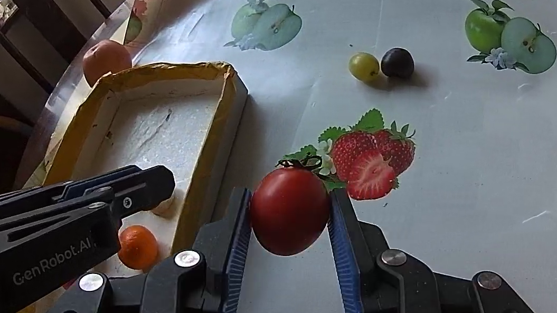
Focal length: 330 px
> If the robot shifts sideways to the camera's right, does it go away from or toward the orange @ (139, 246)?
away from
> After rotating this photo by 180 degrees, is the red tomato @ (289, 206) to the right or left of the orange @ (139, 246)?
left
> If this scene were split into depth-ordered layers for compositing, would the layer for the orange @ (139, 246) sit below the layer for the red tomato @ (289, 206)?
yes
> Judging sizes from this photo as if everything were the same distance away, would you overestimate or underestimate the size of the red tomato @ (289, 206) relative to the orange @ (139, 246)?
overestimate
